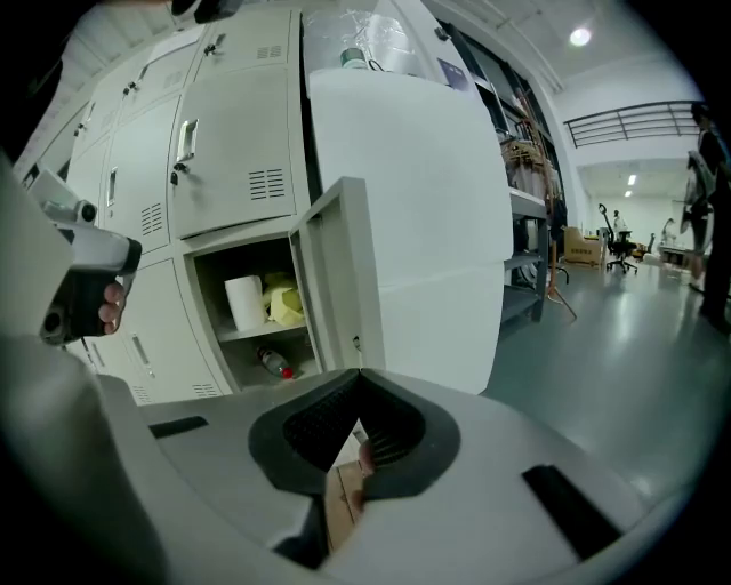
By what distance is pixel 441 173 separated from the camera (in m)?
0.320

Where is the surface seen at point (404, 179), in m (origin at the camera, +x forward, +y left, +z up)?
(0.309, -0.084, 0.219)

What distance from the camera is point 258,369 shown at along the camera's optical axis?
21.07 inches

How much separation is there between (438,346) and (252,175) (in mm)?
574

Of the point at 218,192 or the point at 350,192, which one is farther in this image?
the point at 218,192

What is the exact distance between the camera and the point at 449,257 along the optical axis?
0.369 metres

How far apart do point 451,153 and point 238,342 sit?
32.76 inches

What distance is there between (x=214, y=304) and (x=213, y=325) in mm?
61

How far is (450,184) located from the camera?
33.1cm

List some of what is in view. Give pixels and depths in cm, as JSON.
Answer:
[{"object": "bottle", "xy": [273, 363], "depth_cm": 51.0}, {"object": "yellow cloth", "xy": [282, 298], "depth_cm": 39.8}, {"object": "paper roll", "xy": [243, 301], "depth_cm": 38.1}, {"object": "locker door", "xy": [337, 273], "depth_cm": 19.3}]

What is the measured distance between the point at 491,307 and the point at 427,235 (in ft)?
1.035

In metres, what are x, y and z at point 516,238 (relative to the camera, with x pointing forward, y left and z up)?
(1.157, -1.316, 0.429)

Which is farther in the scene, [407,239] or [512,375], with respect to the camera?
[512,375]

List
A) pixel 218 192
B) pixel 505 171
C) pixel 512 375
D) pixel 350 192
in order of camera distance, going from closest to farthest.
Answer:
pixel 350 192 < pixel 218 192 < pixel 505 171 < pixel 512 375

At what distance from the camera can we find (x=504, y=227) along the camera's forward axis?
0.392 meters

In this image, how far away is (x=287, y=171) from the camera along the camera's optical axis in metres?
0.298

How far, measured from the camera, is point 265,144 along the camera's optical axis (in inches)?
10.54

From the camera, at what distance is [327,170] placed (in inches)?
11.05
